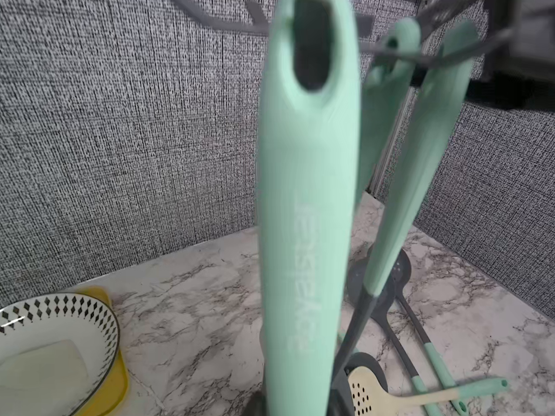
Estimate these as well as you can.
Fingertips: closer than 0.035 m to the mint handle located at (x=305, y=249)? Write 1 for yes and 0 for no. 0
